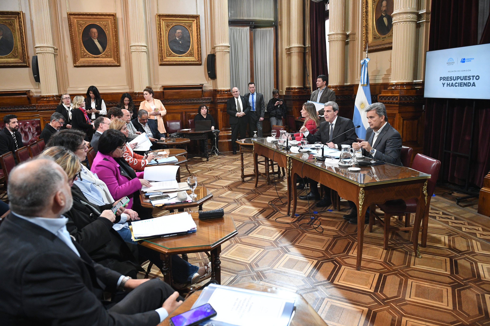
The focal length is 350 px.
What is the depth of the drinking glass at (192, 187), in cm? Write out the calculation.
Endpoints: (191, 175), (193, 199)
Actual size ≈ 19.4 cm
Size in pixels = √((193 − 191)² + (199 − 175)²) = 24 px
Distance from the camera = focal length × actual size ÷ size in pixels = 350 × 19.4 ÷ 24 = 282.9 cm
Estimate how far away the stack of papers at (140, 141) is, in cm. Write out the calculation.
Endpoints: (133, 150), (149, 139)
Actual size ≈ 27.1 cm
Size in pixels = √((149 − 133)² + (150 − 139)²) = 19 px
Distance from the camera = focal length × actual size ÷ size in pixels = 350 × 27.1 ÷ 19 = 499.2 cm
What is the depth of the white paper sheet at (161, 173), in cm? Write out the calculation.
Endpoints: (143, 173), (176, 173)
Actual size ≈ 31.3 cm
Size in pixels = 176 − 143 = 33 px
Distance from the camera = focal length × actual size ÷ size in pixels = 350 × 31.3 ÷ 33 = 332.0 cm
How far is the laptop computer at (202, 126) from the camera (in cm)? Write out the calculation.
Endpoints: (194, 127), (212, 126)
Actual size ≈ 41.7 cm
Size in pixels = √((212 − 194)² + (127 − 126)²) = 18 px
Distance from the camera = focal length × actual size ÷ size in pixels = 350 × 41.7 ÷ 18 = 810.8 cm
